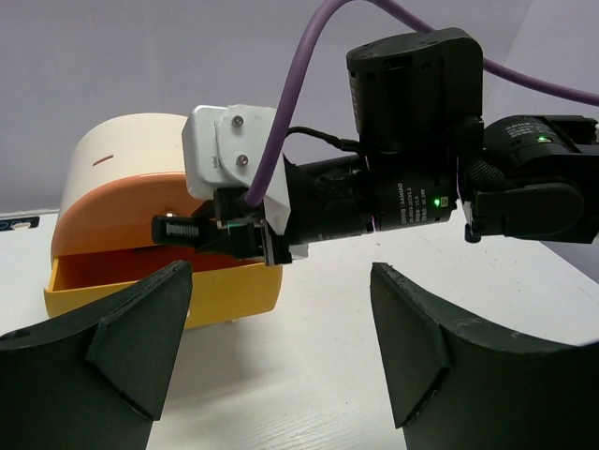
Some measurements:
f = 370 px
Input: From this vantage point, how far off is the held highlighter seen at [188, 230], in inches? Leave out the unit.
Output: 12.1
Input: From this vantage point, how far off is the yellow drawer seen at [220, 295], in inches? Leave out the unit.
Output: 15.1
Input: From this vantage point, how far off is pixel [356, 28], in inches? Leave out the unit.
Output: 27.7
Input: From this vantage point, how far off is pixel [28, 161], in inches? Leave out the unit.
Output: 24.7
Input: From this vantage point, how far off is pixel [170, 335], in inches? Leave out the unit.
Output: 4.9
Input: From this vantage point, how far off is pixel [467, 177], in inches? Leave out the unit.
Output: 8.3
